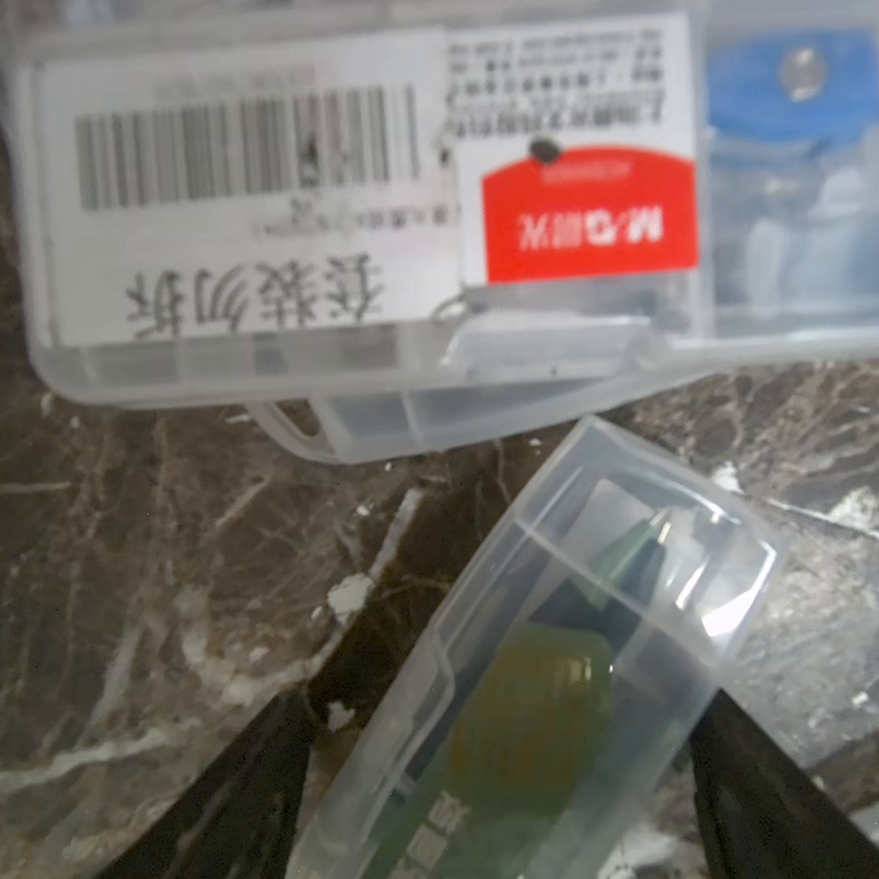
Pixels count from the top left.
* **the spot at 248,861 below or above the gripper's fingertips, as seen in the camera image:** Below.
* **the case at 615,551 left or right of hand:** Right.
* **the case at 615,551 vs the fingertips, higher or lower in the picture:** Higher.
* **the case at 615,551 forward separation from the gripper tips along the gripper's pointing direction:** 13 millimetres.
